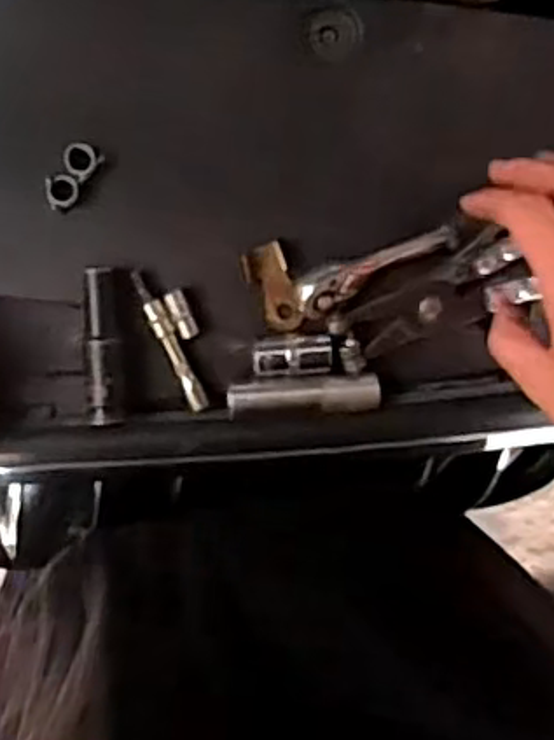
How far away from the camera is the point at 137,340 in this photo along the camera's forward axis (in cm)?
49.3

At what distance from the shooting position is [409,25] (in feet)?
1.660

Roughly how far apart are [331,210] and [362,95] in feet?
0.208

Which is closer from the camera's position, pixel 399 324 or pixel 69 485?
pixel 399 324

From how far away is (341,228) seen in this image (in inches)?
20.78

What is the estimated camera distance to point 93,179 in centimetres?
49.7

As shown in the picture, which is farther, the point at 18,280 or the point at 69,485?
the point at 69,485

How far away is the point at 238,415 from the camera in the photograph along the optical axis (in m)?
0.501

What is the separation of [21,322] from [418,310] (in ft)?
0.673

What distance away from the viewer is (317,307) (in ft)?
1.617

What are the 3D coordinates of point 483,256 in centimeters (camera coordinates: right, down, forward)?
(10.6, -5.9, 51.2)

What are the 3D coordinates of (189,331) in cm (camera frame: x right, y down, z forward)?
(-4.5, -2.0, 49.5)

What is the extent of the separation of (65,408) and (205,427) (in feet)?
0.254

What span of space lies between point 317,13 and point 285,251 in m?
0.128

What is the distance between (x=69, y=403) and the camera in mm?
514

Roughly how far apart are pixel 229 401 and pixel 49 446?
0.095 m

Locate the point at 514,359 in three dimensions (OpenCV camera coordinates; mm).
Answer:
(109, -5, 460)

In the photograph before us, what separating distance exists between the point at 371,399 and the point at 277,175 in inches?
5.12

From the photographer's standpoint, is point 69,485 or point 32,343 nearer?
point 32,343

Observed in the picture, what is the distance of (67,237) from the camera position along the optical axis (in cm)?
49.5

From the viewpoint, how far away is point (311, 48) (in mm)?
511
